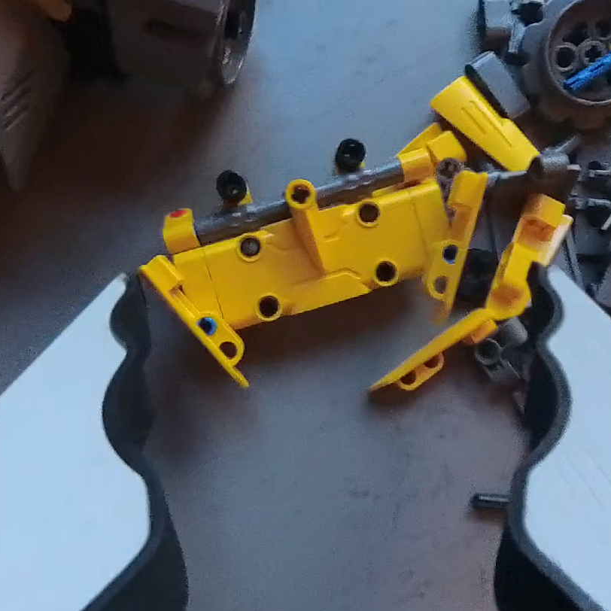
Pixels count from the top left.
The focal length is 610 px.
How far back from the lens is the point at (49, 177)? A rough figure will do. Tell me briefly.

181 mm, roughly.

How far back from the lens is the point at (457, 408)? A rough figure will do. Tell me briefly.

174 mm, roughly.

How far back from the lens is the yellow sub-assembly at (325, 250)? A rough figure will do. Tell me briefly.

158 mm, roughly.

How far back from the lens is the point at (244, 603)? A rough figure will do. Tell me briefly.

165 mm, roughly.

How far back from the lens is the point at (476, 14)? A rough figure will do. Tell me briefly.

191 mm, roughly.

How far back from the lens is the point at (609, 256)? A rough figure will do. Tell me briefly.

176 mm, roughly.

